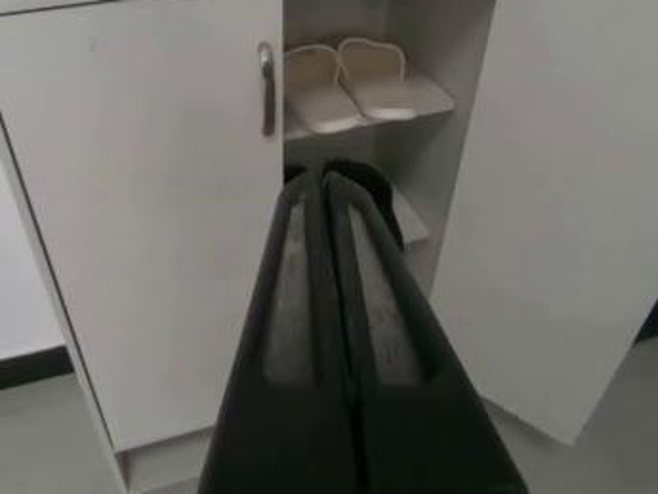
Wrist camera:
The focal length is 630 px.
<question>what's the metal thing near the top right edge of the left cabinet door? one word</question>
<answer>Handle</answer>
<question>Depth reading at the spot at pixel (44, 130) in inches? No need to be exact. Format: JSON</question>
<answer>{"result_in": 19}</answer>
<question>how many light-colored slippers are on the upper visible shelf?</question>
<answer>Two slippers</answer>
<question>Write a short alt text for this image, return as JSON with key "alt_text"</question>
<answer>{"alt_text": "Black gripper in front of a white cabinet with one door open and footwear on the shelves inside"}</answer>
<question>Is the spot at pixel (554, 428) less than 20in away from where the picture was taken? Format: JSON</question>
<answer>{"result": false}</answer>
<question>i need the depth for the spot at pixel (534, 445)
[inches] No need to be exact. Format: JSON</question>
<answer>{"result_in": 43}</answer>
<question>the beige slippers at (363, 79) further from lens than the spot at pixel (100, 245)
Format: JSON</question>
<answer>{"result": true}</answer>
